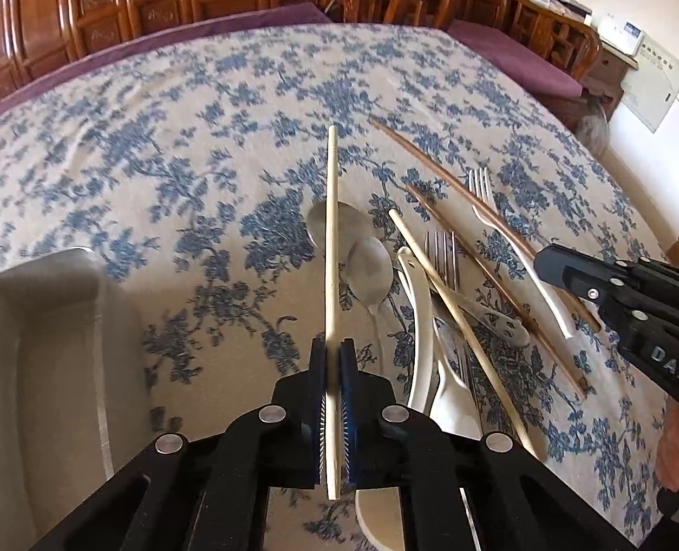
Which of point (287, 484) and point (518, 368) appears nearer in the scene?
point (287, 484)

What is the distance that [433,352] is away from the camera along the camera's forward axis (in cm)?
16.2

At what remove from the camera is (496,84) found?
1.332 feet

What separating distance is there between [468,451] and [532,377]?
0.466ft

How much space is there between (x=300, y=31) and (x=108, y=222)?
44.6 centimetres

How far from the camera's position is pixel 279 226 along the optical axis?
222 mm

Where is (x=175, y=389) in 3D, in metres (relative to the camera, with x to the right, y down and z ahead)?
(-0.090, 0.063, 0.160)

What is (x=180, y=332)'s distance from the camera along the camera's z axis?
0.18 metres

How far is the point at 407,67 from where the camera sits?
38.8cm

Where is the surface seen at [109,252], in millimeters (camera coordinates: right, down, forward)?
(-166, -15, 199)

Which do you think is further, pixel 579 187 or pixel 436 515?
pixel 579 187

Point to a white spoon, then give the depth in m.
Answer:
[418, 320], 0.168 m

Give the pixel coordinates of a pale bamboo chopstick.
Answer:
[332,234]

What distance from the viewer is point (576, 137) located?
119.4cm

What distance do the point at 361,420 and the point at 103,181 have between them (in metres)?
0.29

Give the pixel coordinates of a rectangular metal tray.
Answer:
(36, 331)

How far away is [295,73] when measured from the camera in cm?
34.8

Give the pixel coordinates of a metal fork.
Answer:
(442,261)

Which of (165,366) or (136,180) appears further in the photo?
(136,180)

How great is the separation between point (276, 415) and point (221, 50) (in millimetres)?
507

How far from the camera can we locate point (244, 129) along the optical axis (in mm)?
278
